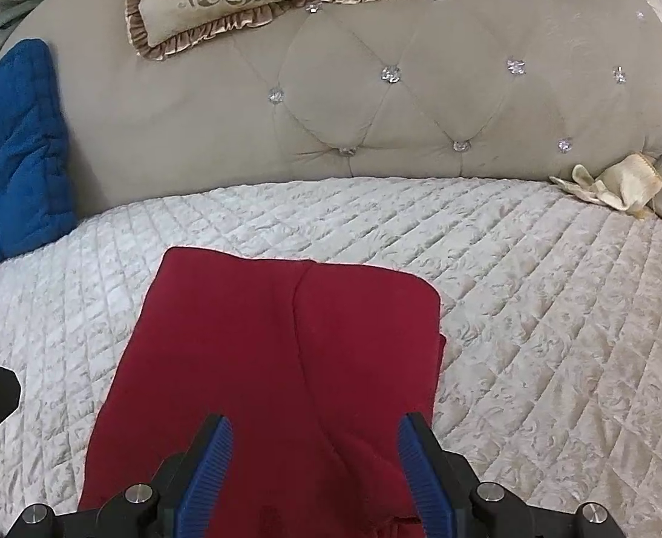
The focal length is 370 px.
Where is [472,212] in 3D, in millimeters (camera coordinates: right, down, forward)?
(157, -67, 392)

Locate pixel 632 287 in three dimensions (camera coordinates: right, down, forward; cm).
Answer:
(28.6, 0.5, 26.7)

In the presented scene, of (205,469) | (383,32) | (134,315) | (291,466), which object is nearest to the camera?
(205,469)

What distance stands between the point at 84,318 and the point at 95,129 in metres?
0.411

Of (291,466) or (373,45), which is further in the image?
(373,45)

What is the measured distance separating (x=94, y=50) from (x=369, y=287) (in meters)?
0.649

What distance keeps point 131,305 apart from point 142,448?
23.7 centimetres

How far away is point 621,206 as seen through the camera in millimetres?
379

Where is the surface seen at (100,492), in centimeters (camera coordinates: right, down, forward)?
(-12.4, 11.5, 14.2)

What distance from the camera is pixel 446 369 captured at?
239 mm

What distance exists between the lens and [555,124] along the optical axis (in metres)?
0.407

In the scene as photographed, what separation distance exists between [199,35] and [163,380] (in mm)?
500

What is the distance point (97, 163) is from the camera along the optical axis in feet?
1.967

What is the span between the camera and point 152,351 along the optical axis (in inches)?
8.09

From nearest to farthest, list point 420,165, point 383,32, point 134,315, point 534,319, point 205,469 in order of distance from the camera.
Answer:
1. point 205,469
2. point 534,319
3. point 134,315
4. point 383,32
5. point 420,165

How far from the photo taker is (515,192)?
424 millimetres

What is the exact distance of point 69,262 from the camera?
472 mm

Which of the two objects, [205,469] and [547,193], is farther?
[547,193]

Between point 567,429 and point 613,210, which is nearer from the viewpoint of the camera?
point 567,429

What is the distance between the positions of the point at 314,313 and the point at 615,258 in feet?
1.054

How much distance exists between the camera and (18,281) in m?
0.477

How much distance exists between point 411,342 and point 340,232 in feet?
0.717

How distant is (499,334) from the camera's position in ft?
0.832
